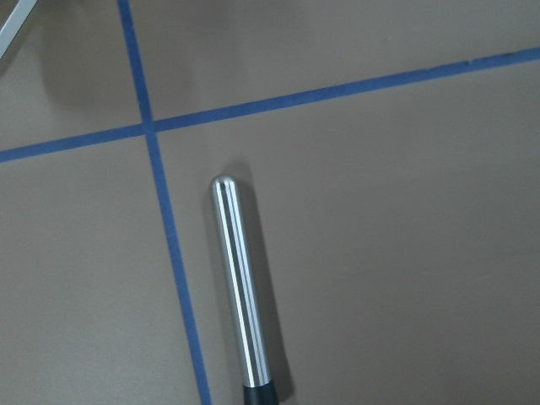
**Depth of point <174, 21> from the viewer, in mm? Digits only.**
321

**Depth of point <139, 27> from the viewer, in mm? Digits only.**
323

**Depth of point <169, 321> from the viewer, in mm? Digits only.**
340

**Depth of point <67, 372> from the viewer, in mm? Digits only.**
349

